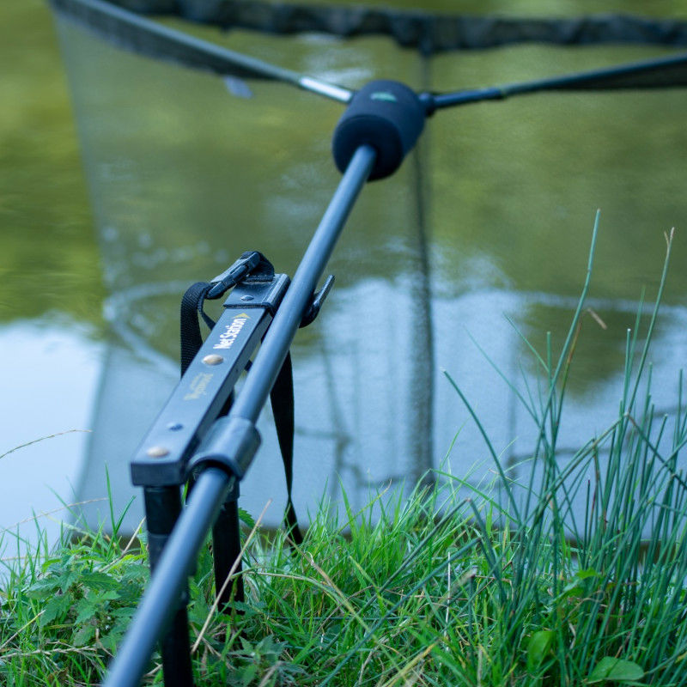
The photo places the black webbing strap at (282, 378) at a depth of 116 centimetres.
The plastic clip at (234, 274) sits 107 centimetres from the camera.
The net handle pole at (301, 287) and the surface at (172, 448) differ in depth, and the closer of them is the surface at (172, 448).
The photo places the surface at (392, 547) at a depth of 128 centimetres.
